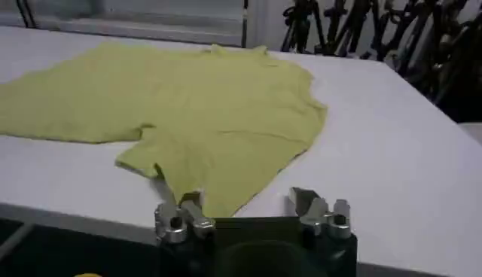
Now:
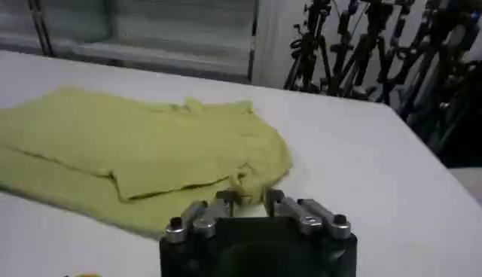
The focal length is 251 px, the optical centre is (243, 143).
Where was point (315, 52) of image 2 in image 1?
[308, 17]
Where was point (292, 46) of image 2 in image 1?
[285, 14]
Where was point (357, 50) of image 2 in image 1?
[351, 14]
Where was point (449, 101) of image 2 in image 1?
[442, 62]
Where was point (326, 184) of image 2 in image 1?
[329, 127]
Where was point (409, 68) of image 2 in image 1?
[403, 31]
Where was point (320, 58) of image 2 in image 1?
[314, 24]
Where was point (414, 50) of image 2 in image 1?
[408, 13]
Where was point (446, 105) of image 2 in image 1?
[439, 66]
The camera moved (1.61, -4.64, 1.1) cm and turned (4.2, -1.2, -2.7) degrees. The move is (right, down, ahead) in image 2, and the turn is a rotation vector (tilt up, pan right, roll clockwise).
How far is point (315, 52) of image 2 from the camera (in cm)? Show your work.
Match in image 1: (308, 17)
Lens distortion: small
Without the rotation = (308, 17) rotated by (-4.2, 1.2, 2.7) degrees = (317, 42)
Shift in y = 42 - 52 = -10 px
Pixels from centre = 42 - 143 = -101 px
Depth = (focal length * move down - pixels from centre * move ahead) / shift = (251 * (-4.64) - (-101) * 1.1) / (-10) = (-1164.64 - (-111.1)) / (-10) = -1053.54 / (-10) = 105.4 cm
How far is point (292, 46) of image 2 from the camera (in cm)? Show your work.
Match in image 1: (285, 14)
Lens distortion: small
Without the rotation = (285, 14) rotated by (-4.2, 1.2, 2.7) degrees = (294, 38)
Shift in y = 38 - 46 = -8 px, too small to triangulate
Depth by eye: about 129.7 cm
